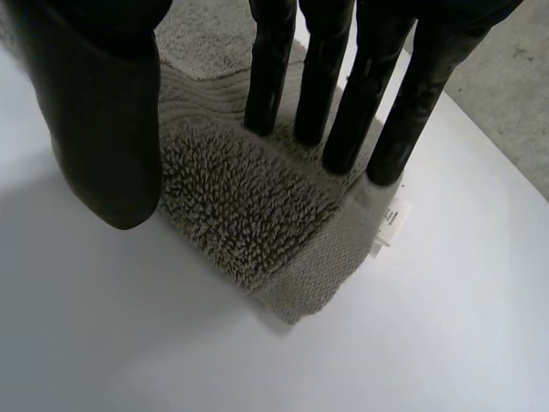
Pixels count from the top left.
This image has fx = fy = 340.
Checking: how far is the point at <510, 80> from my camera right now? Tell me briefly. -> It's about 20.3 inches away.
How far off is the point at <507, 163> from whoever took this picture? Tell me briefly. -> It's 21.1 inches away.
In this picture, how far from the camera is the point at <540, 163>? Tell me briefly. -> Its depth is about 21.2 inches.
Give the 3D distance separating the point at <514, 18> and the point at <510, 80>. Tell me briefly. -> roughly 3.4 inches
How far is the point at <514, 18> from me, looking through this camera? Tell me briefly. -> Looks like 19.1 inches.
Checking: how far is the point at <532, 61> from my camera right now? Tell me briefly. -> It's about 19.4 inches away.
